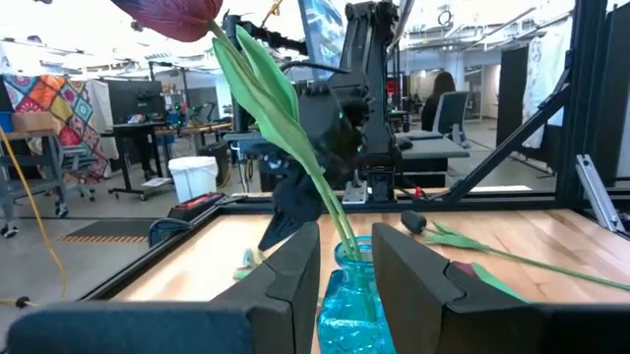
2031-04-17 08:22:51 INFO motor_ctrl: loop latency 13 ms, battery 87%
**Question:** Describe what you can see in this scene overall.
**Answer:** A gripper's dark fingers reach over a wooden tabletop where a tulip stands in a translucent blue vase, with more flowers lying on the table. Black robotic equipment and a dark frame stand around the table. Behind it is a large, bright workspace with desks, chairs and a person with dark hair.

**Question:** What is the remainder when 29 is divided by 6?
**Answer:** The remainder is 5, because 6 times 4 is 24 and 29 minus 24 is 5.

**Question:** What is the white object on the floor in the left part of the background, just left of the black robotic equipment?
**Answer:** It is a white bin or bucket.

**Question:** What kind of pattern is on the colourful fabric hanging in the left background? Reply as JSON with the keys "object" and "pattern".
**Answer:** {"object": "hanging fabric", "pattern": "multicoloured diamonds"}

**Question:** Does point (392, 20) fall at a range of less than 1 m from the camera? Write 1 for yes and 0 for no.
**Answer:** 1

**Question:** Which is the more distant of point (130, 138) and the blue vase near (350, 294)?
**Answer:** It's point (130, 138).

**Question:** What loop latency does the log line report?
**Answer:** The log line reports a loop latency of 13 ms.

